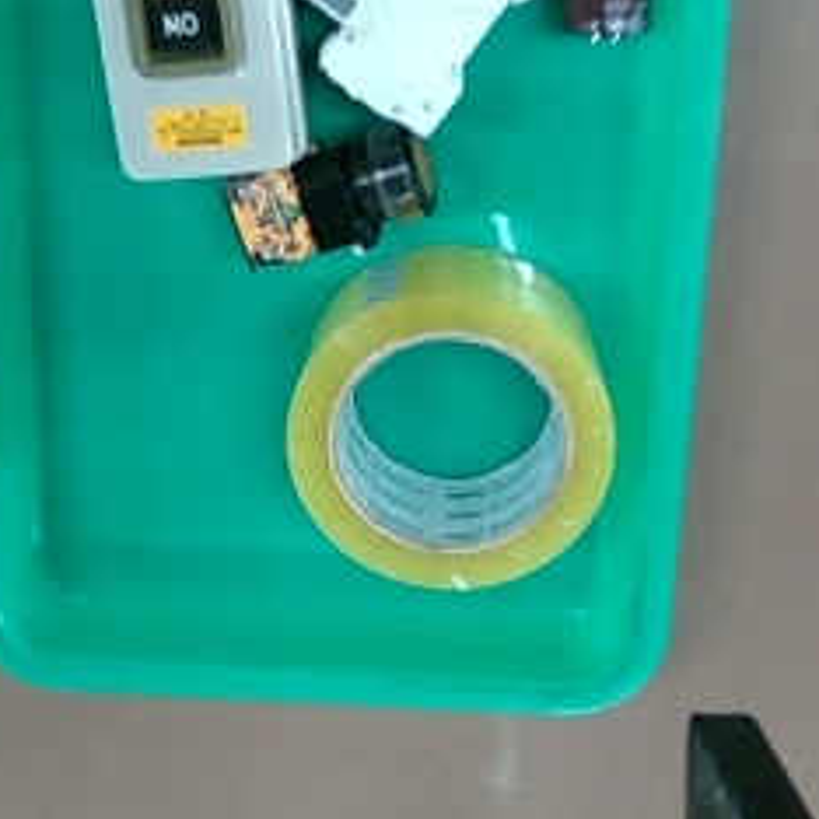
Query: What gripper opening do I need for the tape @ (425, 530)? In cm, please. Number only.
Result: 11
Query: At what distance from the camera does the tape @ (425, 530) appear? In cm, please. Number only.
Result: 48
